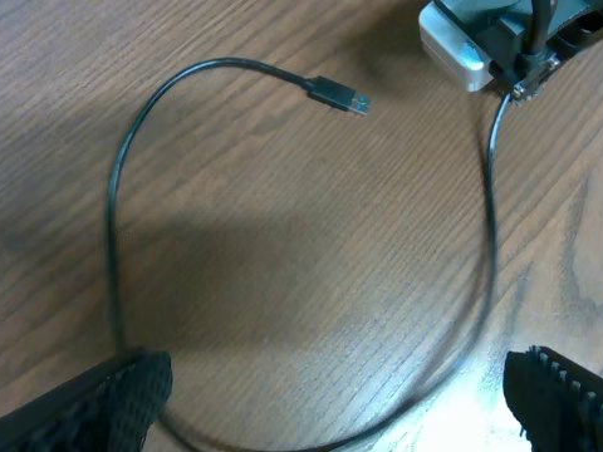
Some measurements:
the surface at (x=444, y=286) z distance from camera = 241 mm
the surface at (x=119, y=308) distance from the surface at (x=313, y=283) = 112 mm
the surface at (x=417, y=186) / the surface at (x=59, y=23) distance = 270 mm
